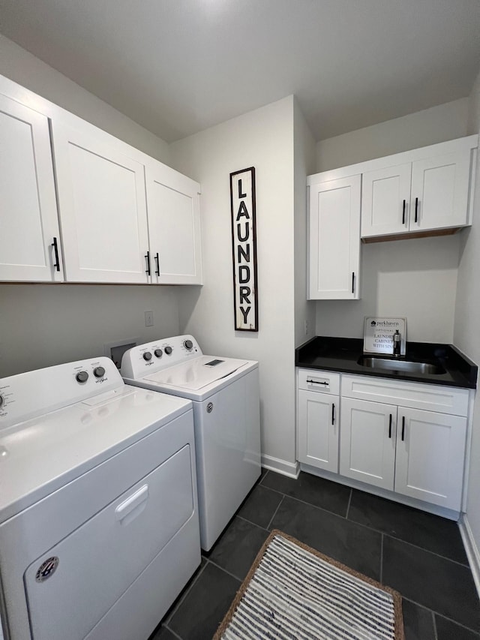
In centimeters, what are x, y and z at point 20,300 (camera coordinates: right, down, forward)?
(-114, -10, 132)

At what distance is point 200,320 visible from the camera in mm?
2232

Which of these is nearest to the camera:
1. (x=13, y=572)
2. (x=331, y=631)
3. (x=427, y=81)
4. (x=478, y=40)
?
(x=13, y=572)

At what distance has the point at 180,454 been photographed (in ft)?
3.81

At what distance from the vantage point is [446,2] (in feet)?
3.69

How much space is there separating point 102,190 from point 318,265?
1.50 m

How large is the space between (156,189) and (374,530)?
2.48m

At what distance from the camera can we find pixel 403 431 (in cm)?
155

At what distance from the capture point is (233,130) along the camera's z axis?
1.89 m

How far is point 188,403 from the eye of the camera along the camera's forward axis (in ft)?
3.97

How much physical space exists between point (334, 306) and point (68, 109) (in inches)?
90.8

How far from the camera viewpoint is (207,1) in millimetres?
1107

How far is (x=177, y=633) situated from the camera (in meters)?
1.05

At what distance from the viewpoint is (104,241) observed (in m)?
1.37

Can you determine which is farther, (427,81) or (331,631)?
(427,81)

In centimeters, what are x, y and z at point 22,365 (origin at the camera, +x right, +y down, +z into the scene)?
(-114, 24, 133)

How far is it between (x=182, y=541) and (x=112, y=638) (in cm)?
35

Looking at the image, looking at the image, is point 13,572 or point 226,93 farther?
point 226,93

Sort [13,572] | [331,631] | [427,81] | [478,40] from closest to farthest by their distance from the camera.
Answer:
[13,572] → [331,631] → [478,40] → [427,81]

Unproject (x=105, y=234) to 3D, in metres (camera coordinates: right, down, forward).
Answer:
(-0.73, -0.46, 1.37)

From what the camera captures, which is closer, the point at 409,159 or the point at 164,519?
the point at 164,519

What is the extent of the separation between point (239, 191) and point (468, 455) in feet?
7.16

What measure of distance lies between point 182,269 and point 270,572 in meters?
1.85
